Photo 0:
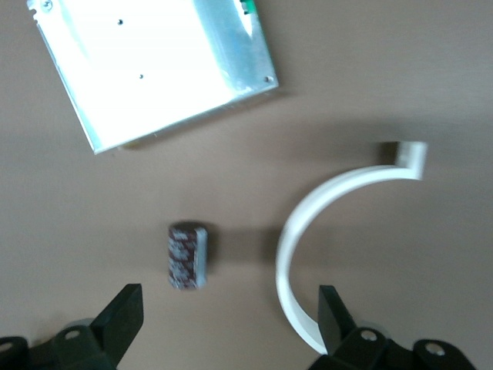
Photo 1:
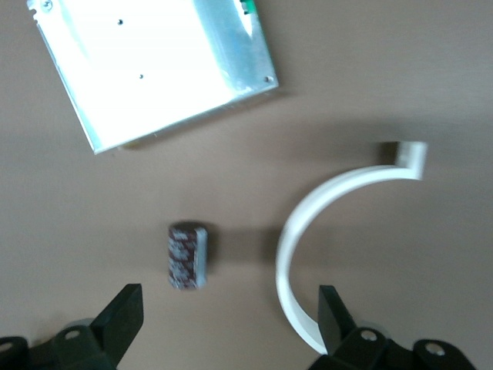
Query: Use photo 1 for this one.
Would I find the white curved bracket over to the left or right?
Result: right
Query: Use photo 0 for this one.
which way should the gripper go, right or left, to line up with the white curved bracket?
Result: right
